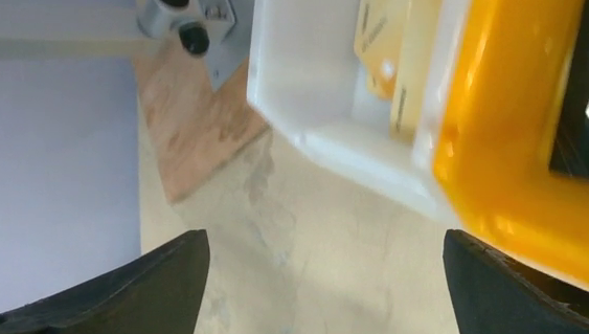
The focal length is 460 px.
What distance separates the spot at pixel (80, 25) from the camera?
a) 13.8 in b) 20.7 in
Answer:
a
Is the spot at pixel (505, 168) farther from the camera than the spot at pixel (321, 68), or is it the other way around?
a) the spot at pixel (321, 68) b) the spot at pixel (505, 168)
Answer:
a
The spot at pixel (418, 39) — depth?
a) 9.3 in b) 19.8 in c) 4.4 in d) 2.1 in
Answer:
a
Which has the larger depth value, the spot at pixel (312, 34) or the spot at pixel (495, 177)?
a) the spot at pixel (495, 177) b) the spot at pixel (312, 34)
Answer:
b
Work out how far the spot at pixel (126, 311) is from the camera's viewpoint.
a) 8.0 in b) 3.7 in
Answer:
b
Based on this photo, what's the distance between the spot at pixel (312, 34) and the spot at pixel (505, 168)?
a) 2.4 in b) 1.1 in c) 5.1 in
Answer:
c
